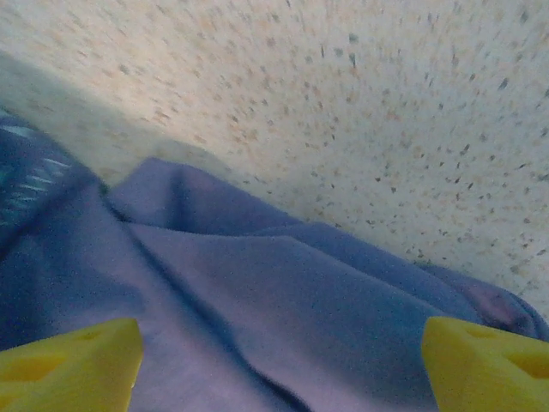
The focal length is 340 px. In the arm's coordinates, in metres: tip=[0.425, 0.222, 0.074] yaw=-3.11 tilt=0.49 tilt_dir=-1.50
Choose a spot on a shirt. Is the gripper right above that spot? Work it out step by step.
Shirt: at (282, 300)
Where the gripper would land: (281, 319)
Offset right in the picture ≈ 0.000 m
Offset up in the picture ≈ 0.005 m
Picture right, in the arm's axes = (cos(yaw), sin(yaw)) = (cos(-3.11), sin(-3.11)) = (-1.000, -0.032)
Picture up, in the arm's axes = (-sin(yaw), cos(yaw)) = (0.032, -1.000)
Move = offset right · picture right + offset up · picture up = 0.000 · (-1.000, -0.032) + 0.005 · (0.032, -1.000) = (0.000, -0.005) m
Goal = tip + move = (0.425, 0.222) + (0.000, -0.005) = (0.425, 0.217) m
Distance to move = √(0.000² + (-0.005)²) = 0.005 m
Lined up (within 0.02 m)? 0.005 < 0.02, so yes
